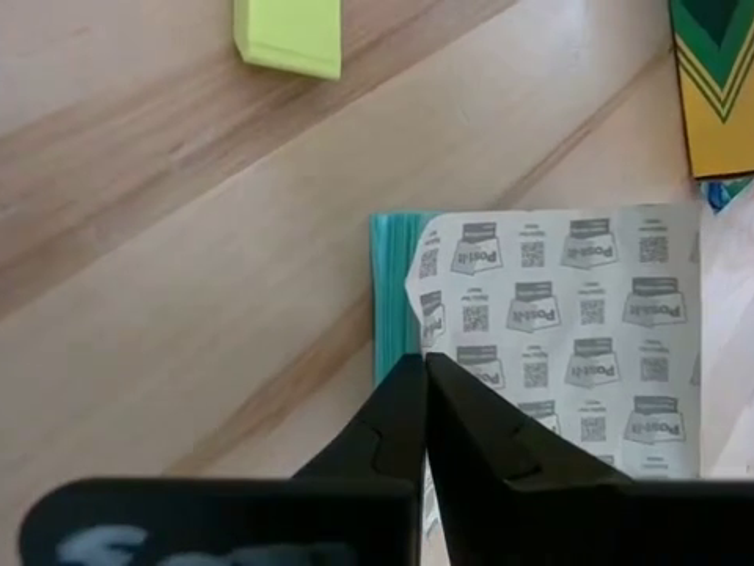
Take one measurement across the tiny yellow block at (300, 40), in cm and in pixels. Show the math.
Real size: about 2.1 cm
Edge pixels: (234, 40), (341, 40)
Size in the image = 341 - 234 = 107 px
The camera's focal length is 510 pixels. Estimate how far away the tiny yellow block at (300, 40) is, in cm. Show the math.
Depth = focal length * real size / size in the image = 510 * 2.1 / 107 = 10.0 cm
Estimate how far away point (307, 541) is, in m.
0.04
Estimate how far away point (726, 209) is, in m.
0.23
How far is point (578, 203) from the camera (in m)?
0.16
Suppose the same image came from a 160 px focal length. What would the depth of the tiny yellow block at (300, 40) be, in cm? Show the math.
Depth = focal length * real size / size in the image = 160 * 2.1 / 107 = 3.1 cm
